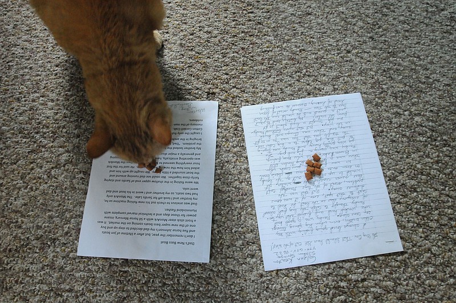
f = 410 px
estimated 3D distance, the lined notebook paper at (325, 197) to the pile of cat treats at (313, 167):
5 cm.
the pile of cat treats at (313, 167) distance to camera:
69 cm.
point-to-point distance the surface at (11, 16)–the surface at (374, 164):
73 cm.
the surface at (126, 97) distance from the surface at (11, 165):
29 cm.
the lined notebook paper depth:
67 cm.
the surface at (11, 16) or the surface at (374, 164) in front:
The surface at (374, 164).
